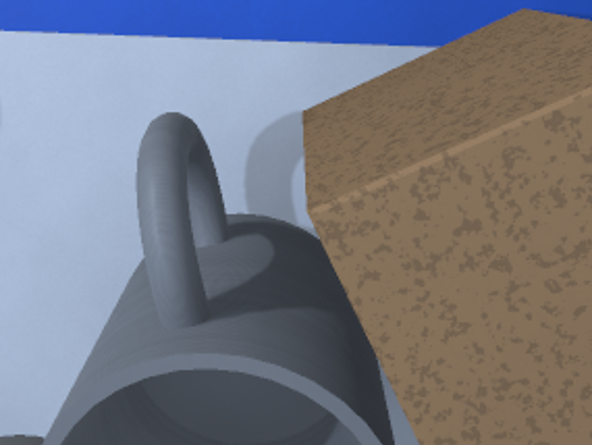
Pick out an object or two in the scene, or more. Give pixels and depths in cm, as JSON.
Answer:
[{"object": "box", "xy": [580, 290], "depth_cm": 13.1}, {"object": "mug", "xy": [210, 423], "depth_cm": 24.0}]

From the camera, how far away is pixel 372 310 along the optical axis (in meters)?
0.133

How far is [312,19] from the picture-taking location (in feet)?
0.696

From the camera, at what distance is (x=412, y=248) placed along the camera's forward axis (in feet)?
0.425

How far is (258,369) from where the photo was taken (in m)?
0.146

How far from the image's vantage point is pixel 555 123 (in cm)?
12.4
